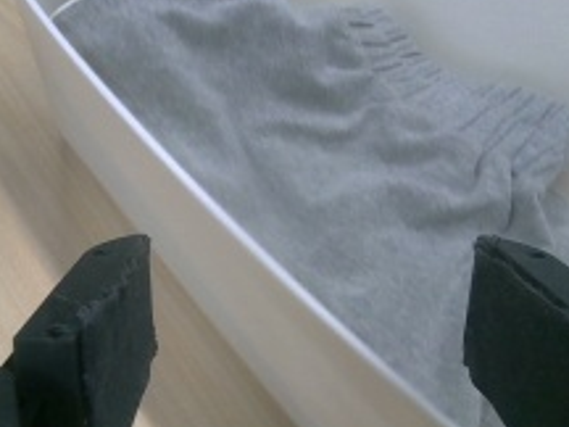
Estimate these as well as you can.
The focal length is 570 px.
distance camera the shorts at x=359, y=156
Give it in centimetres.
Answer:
26.4 cm
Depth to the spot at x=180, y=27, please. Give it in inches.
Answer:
9.4 in
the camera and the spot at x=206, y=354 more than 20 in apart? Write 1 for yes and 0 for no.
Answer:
0
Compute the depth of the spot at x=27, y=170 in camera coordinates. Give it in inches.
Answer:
10.5 in
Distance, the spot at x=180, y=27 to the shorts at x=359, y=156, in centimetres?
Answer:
9.6 cm
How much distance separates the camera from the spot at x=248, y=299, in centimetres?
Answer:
16.1 cm
